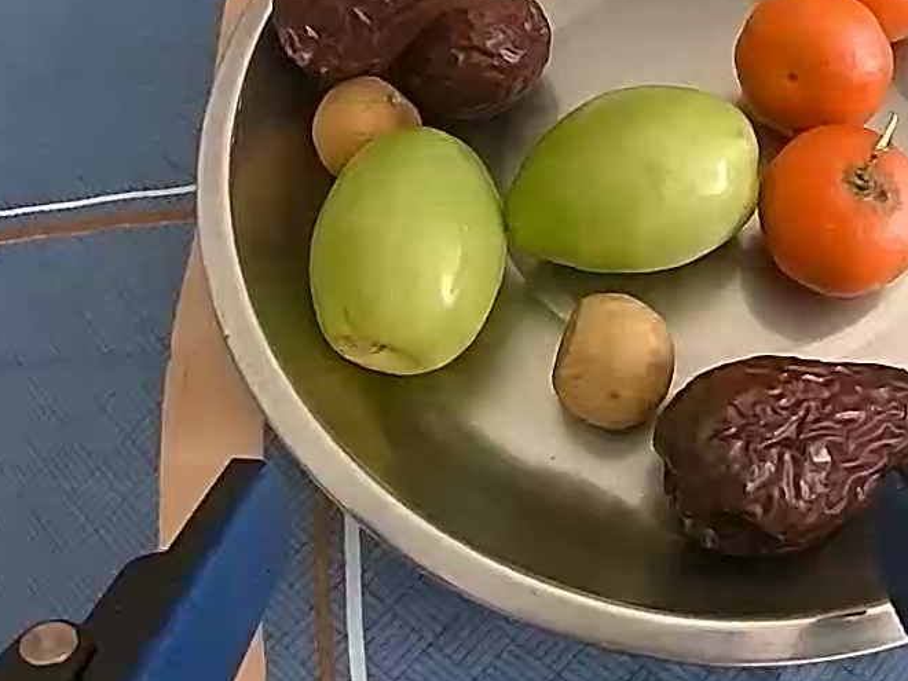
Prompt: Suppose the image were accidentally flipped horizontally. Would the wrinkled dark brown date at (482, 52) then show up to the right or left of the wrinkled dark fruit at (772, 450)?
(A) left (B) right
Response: B

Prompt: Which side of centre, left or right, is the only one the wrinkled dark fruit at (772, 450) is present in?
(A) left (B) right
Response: B

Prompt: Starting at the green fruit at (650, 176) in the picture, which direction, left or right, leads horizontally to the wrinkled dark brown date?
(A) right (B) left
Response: B

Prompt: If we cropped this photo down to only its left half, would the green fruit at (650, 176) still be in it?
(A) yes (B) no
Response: B

